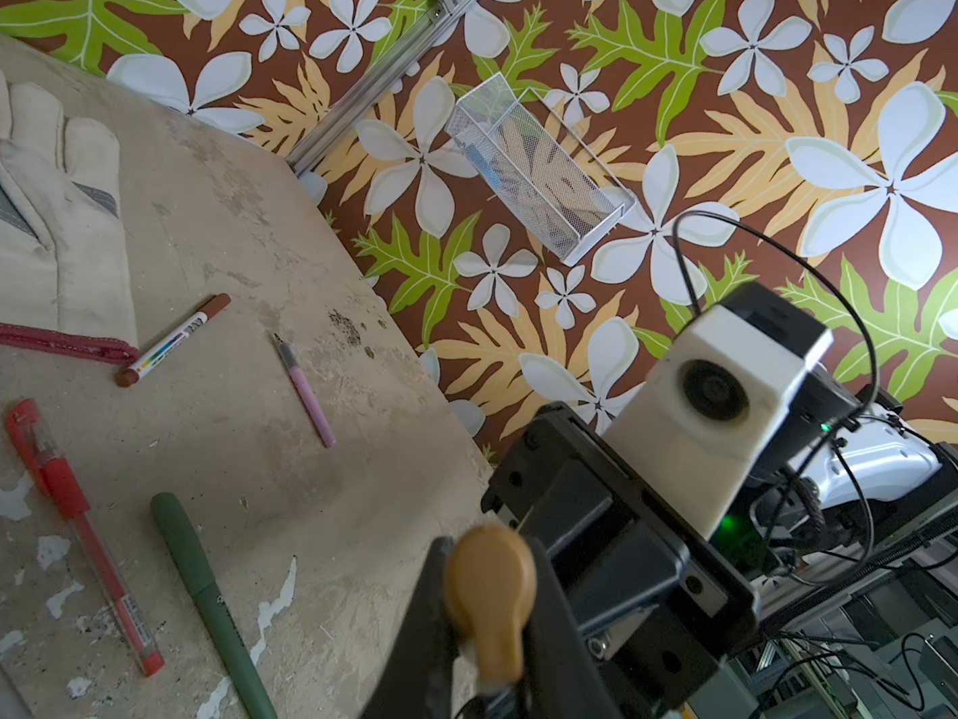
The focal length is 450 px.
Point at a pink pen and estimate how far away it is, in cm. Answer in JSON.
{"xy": [286, 351], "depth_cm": 44.9}
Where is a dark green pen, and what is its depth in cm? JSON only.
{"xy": [168, 511], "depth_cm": 26.3}
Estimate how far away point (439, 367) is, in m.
0.808
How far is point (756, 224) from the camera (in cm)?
67.6
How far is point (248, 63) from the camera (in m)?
0.632
